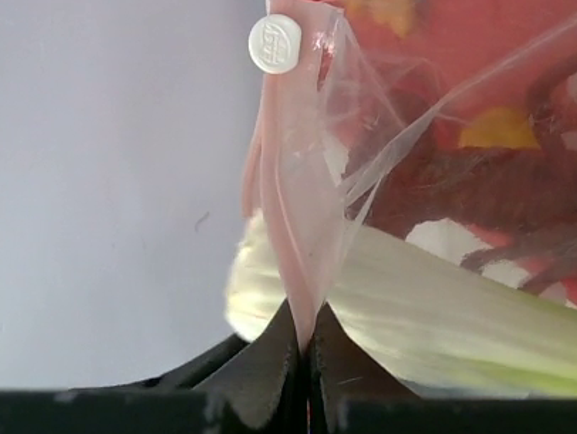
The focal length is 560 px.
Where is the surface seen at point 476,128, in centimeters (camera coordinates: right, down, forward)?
(10.0, -4.6, 29.3)

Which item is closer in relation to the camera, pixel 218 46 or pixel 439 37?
pixel 439 37

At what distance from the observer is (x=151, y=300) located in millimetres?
830

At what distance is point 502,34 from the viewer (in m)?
0.308

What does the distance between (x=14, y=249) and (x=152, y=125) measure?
0.242m

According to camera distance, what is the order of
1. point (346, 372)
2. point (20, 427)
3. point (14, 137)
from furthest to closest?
point (14, 137), point (346, 372), point (20, 427)

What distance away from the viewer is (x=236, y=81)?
83.0 cm

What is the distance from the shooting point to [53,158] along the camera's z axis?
2.382 ft

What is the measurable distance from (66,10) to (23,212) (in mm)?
257

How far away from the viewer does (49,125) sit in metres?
0.716

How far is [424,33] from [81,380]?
2.293 feet

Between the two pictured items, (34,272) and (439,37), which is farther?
(34,272)

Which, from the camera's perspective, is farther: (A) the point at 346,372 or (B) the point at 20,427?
(A) the point at 346,372

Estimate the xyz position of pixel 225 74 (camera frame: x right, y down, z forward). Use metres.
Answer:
(-0.091, -0.205, 0.819)

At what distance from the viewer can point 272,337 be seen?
109 mm

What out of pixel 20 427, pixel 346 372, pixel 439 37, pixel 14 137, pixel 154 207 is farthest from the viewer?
pixel 154 207

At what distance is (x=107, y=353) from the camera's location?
81.0 centimetres

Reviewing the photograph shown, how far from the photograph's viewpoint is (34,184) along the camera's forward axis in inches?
28.37

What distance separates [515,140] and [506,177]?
0.071 feet

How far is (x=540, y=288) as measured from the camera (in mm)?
280

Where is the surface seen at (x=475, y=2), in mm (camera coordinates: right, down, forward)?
(106, -121, 315)

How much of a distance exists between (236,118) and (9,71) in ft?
0.997

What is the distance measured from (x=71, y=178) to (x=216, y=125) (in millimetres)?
216
